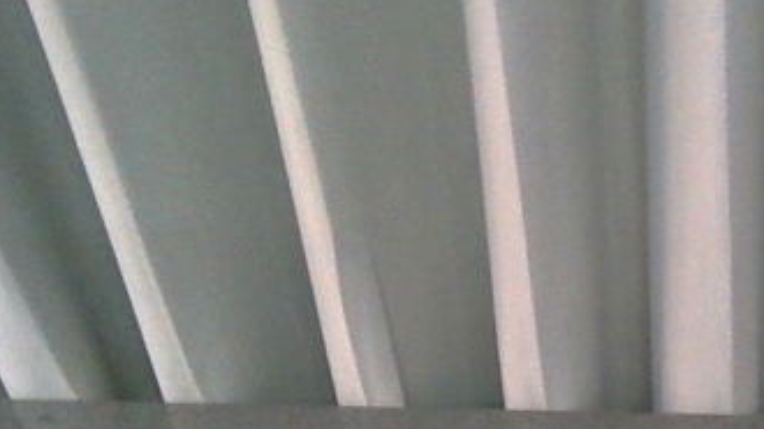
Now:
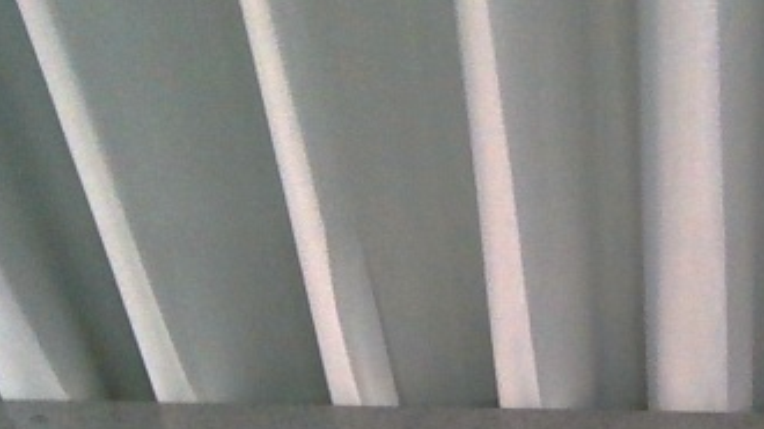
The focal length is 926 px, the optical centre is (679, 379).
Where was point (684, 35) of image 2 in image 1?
[690, 39]
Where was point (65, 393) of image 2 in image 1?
[73, 392]
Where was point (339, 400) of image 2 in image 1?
[345, 400]
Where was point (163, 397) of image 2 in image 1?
[170, 397]
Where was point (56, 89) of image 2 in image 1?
[66, 90]
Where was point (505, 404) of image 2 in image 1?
[511, 406]
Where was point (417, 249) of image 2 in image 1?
[424, 250]
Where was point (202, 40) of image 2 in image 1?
[211, 42]
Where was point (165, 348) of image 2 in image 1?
[173, 349]
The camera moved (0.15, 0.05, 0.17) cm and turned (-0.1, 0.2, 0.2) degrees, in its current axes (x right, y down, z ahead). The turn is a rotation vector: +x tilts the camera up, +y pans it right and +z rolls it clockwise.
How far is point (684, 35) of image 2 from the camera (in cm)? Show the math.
In image 1: (690, 39)
Lens distortion: small
Corrected for the turn = (690, 39) rotated by (0.1, -0.2, -0.2) degrees = (686, 37)
Disparity in x = 686 - 684 = 2 px, too small to triangulate
Depth ≈ 53.9 cm
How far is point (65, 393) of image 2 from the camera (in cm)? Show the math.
In image 1: (73, 392)
Lens distortion: small
Corrected for the turn = (73, 392) rotated by (0.1, -0.2, -0.2) degrees = (68, 393)
Disparity in x = 68 - 65 = 3 px, too small to triangulate
Depth ≈ 68.5 cm
